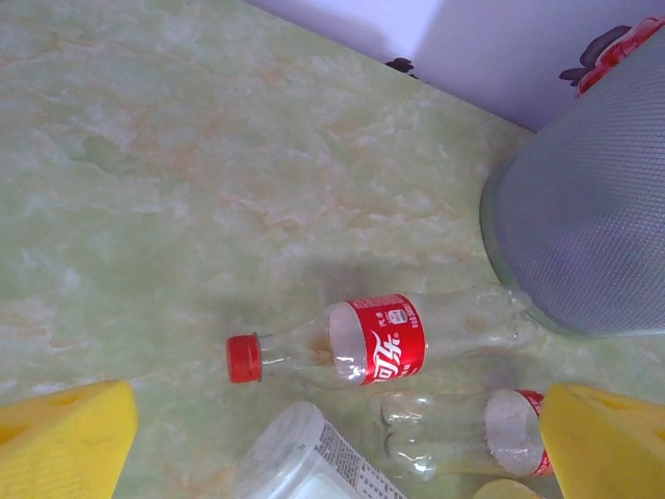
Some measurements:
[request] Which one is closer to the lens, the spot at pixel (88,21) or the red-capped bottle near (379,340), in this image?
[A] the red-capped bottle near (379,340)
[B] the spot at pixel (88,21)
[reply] A
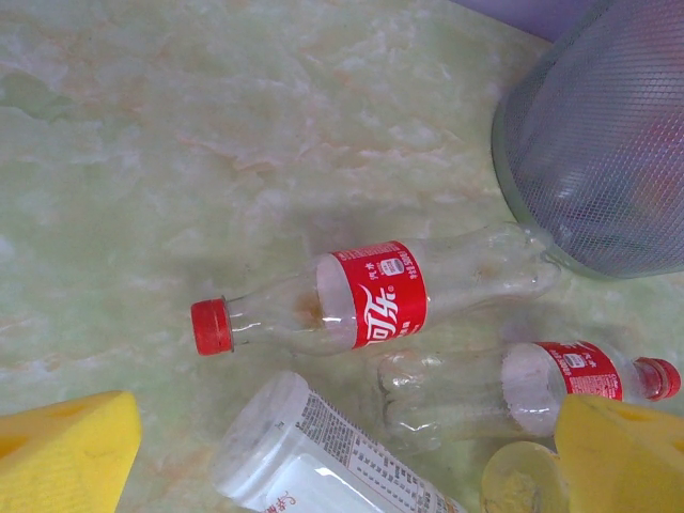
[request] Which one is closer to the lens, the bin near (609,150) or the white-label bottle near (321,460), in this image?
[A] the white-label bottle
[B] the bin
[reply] A
